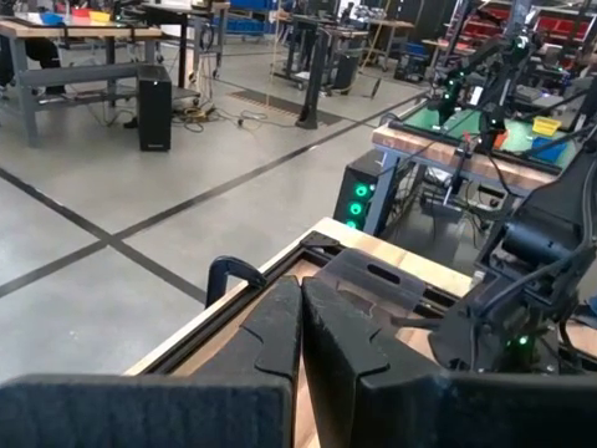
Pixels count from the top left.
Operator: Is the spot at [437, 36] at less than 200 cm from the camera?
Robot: No.
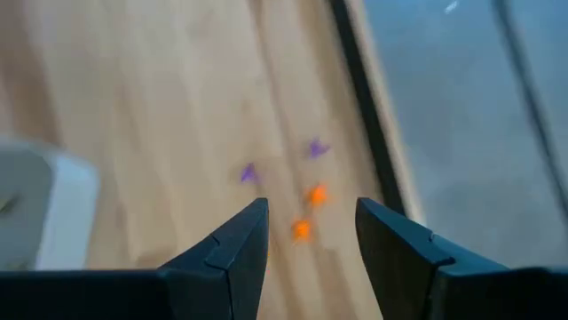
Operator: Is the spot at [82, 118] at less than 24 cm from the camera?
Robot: No.
